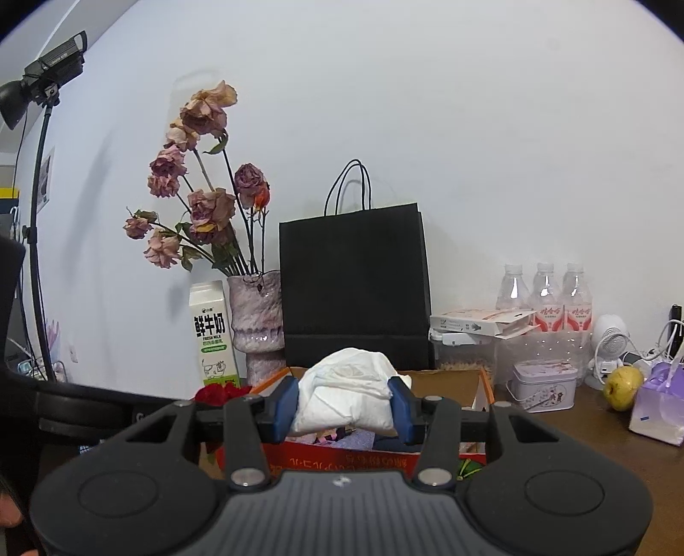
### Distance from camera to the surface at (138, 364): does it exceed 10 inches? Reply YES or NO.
YES

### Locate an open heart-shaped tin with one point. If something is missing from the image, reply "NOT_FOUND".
NOT_FOUND

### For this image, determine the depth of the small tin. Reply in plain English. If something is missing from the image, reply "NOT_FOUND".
Approximately 15.5 inches.

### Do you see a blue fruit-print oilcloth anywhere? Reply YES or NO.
NO

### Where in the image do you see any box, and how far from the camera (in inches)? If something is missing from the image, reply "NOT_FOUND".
(342, 460), 10.9 inches

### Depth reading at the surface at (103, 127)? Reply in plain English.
The depth is 33.9 inches.

